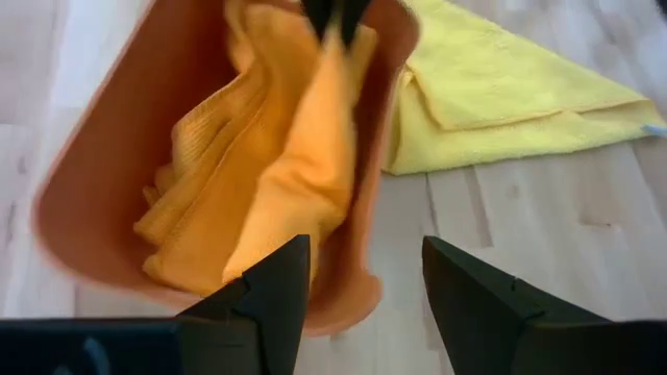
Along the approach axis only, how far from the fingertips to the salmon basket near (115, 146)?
About 7.1 cm.
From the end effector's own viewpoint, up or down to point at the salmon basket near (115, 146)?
Up, in the camera frame.
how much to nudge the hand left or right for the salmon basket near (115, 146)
12.3 cm left, roughly.
